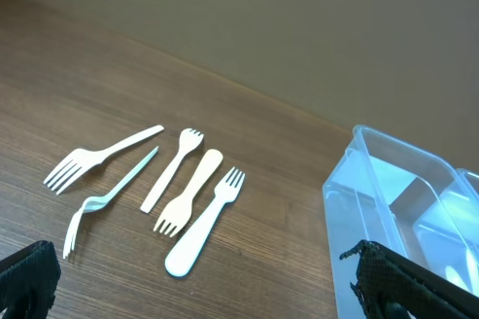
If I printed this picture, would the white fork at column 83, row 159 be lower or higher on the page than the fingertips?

higher

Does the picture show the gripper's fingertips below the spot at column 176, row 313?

no

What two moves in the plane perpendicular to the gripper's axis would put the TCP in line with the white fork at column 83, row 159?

left by 126 mm / down by 79 mm

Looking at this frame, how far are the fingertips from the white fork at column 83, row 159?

253 mm

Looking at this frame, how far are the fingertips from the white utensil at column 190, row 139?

318 mm

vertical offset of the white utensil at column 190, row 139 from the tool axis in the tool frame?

down by 102 mm

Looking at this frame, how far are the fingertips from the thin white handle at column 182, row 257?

194 mm

